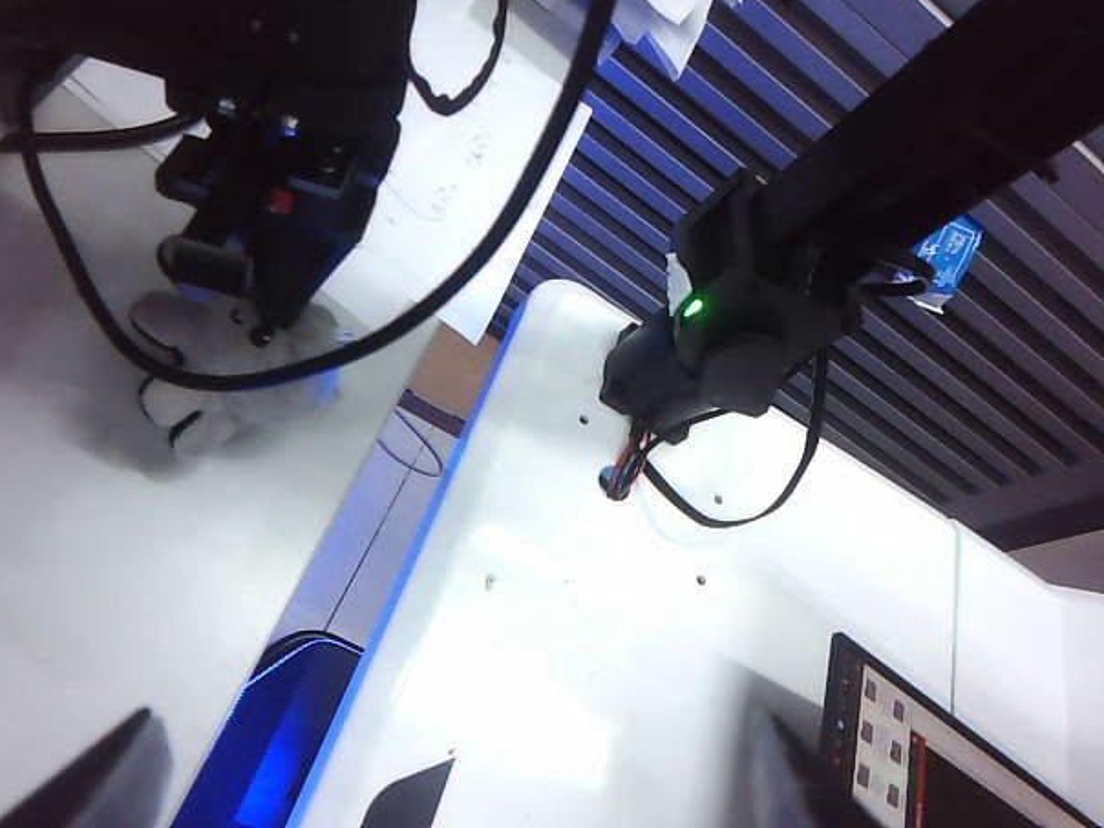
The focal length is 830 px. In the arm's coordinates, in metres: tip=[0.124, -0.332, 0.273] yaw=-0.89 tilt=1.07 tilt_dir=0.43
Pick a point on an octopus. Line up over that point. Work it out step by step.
Octopus: at (227, 401)
Where the gripper would land: (200, 806)
Offset right in the image ≈ -0.024 m (measured in the arm's xy plane; from this camera angle, the point appears right of the landing spot)
Offset up in the image ≈ 0.137 m
Image right, in the arm's axes = (cos(yaw), sin(yaw)) = (cos(-0.89), sin(-0.89)) = (0.629, -0.777)
Image up, in the arm's axes = (-sin(yaw), cos(yaw)) = (0.777, 0.629)
Move = offset right × image right + offset up × image up = -0.024 × (0.629, -0.777) + 0.137 × (0.777, 0.629) = (0.091, 0.105) m
Goal = tip + move = (0.124, -0.332) + (0.091, 0.105) = (0.215, -0.227) m
Length of the move = √(0.091² + 0.105²) = 0.139 m
Lined up to begin with (within 0.02 m)? 0.139 ≥ 0.02, so no
